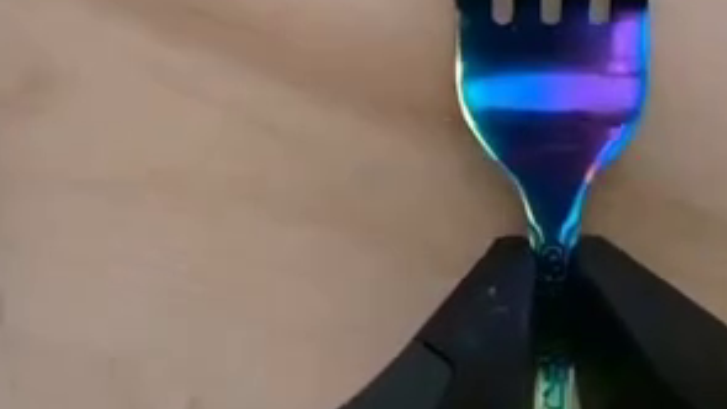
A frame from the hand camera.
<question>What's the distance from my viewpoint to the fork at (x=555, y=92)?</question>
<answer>approx. 0.099 m</answer>
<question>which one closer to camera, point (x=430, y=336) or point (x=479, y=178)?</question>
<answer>point (x=430, y=336)</answer>
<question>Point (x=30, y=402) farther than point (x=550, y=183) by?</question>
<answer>approx. 0.027 m</answer>
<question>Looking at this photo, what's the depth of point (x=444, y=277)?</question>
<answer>approx. 0.115 m</answer>
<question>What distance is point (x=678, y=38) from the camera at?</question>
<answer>approx. 0.102 m</answer>
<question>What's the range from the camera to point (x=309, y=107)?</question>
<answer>approx. 0.111 m</answer>
